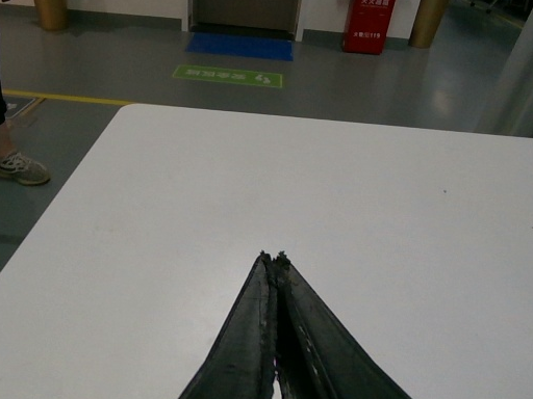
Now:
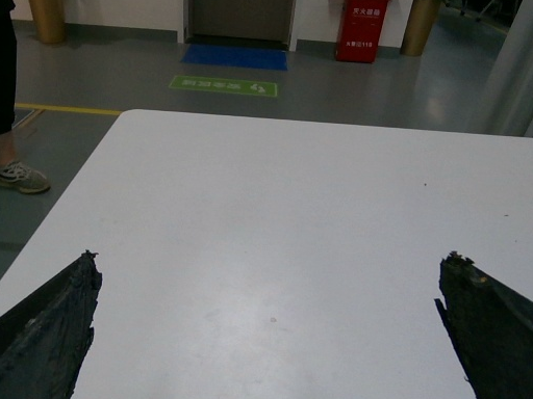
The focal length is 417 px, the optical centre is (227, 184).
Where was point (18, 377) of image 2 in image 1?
on the gripper
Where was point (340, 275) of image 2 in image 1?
[356, 294]
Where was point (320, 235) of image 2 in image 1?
[332, 247]
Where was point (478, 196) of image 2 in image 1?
[501, 205]
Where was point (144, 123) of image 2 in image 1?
[145, 118]
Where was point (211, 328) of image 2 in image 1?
hidden
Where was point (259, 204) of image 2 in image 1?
[267, 210]
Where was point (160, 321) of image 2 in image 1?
[159, 346]
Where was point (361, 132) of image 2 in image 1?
[374, 131]
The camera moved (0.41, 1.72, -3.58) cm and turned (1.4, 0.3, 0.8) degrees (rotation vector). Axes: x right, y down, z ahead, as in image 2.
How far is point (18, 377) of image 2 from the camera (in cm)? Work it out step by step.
Same point in image 1: it moves with the camera, so can't triangulate
Estimated depth ≈ 6.8 cm
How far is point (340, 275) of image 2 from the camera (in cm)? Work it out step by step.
Same point in image 1: (356, 294)
Lens distortion: small
Without the rotation = (356, 294) rotated by (-1.4, -0.3, -0.8) degrees = (356, 303)
Shift in y = 303 - 275 = 28 px
Pixels from centre = 303 - 184 = 119 px
Depth = (focal length * move down - pixels from centre * move ahead) / shift = (417 * 1.72 - 119 * (-3.58)) / 28 = (717.24 - (-426.02)) / 28 = 1143.26 / 28 = 40.8 cm
